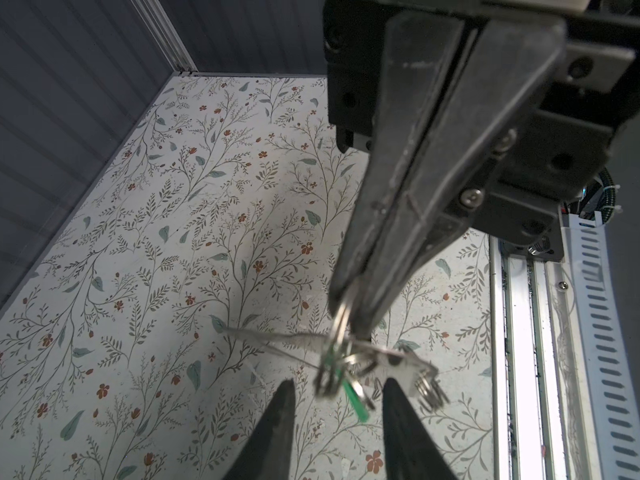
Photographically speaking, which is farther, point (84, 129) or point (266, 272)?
point (84, 129)

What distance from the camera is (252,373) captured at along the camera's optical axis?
0.341 metres

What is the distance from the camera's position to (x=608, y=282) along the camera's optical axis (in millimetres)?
302

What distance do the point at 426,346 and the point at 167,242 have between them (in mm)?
418

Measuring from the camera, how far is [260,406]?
1.057 ft

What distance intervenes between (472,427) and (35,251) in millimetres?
722

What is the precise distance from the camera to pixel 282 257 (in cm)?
40.4

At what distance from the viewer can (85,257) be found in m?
0.475

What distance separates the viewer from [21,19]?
46.0 cm

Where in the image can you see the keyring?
[394, 363]

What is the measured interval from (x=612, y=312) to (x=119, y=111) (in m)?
0.907

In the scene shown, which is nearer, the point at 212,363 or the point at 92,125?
the point at 212,363

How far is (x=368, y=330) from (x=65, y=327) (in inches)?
21.13

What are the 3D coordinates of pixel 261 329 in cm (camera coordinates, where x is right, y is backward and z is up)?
(-7.5, -36.3, -11.1)

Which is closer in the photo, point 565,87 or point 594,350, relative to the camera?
point 565,87

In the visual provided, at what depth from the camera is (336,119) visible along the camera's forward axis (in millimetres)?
124

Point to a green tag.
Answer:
(354, 400)

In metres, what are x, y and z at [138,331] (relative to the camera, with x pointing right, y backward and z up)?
(-0.254, -0.396, -0.120)

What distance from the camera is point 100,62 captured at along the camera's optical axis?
571 millimetres
